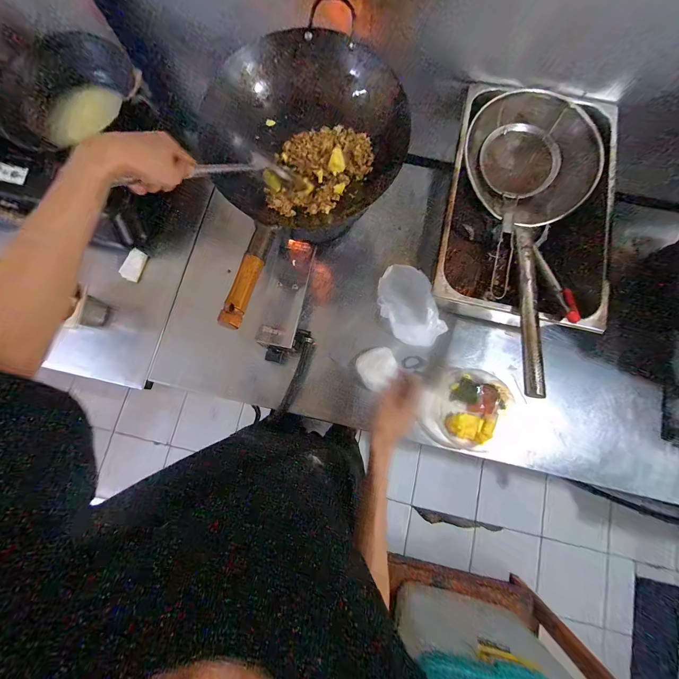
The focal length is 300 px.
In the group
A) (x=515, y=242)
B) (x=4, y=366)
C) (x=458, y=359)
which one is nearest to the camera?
(x=4, y=366)

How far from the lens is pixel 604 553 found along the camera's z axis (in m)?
1.493

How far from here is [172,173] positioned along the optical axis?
1.259ft

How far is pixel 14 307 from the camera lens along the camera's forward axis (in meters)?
0.289

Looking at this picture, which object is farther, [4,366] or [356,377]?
[356,377]

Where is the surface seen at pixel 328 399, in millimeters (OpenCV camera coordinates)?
(-26, 135, 680)

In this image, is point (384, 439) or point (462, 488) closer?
point (384, 439)

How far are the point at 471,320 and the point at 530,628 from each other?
1312 mm

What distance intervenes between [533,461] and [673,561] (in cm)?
107.2

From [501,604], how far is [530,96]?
5.842 feet

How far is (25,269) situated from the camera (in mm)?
288

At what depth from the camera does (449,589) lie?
1304mm

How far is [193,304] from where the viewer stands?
2.550ft

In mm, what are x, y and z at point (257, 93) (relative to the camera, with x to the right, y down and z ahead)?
(-169, -503, 613)

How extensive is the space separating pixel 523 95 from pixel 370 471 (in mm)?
853

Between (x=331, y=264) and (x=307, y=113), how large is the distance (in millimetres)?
315

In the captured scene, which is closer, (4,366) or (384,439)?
(4,366)

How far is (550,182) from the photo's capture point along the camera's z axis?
0.677 m

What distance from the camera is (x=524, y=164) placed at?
0.692 m

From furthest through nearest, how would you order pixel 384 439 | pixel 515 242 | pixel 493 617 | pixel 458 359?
pixel 493 617 → pixel 458 359 → pixel 515 242 → pixel 384 439

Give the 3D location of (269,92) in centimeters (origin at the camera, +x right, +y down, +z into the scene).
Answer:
(-14.2, -50.5, 61.2)

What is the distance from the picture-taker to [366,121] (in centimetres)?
63.1

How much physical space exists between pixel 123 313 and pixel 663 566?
2065 millimetres
